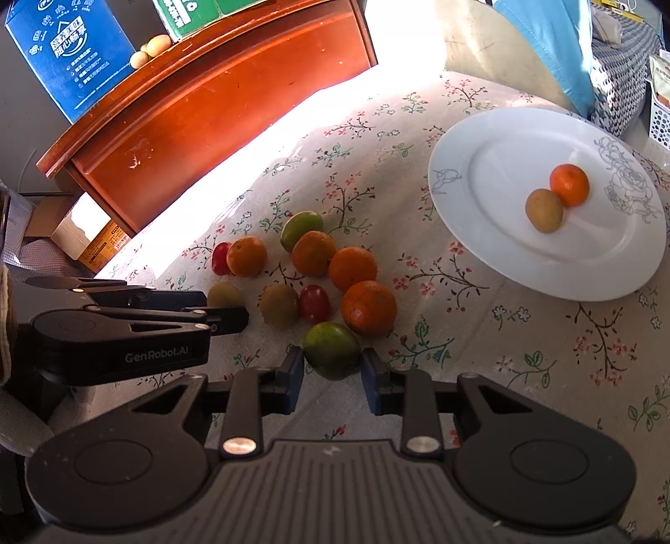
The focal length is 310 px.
Give the depth of the small orange at <368, 306> relative to the camera. Report lengths in millimeters. A rough figure will do. Tell me briefly. Answer: Roughly 167 mm from the viewpoint.
Give the depth of the green fruit at <331, 348> relative to the camera. Report lengths in millimeters. A rough figure will do. Tell me briefly. Answer: Roughly 140 mm from the viewpoint.
Give the depth of the white plate at <496, 146> relative to the camera. Report lengths in millimeters. A rough figure will do. Tell me briefly. Answer: Roughly 223 mm from the viewpoint.
how wide the small orange at <368, 306> is in millimeters? A rough figure will do. Tell me briefly. Answer: Best guess: 31 mm.
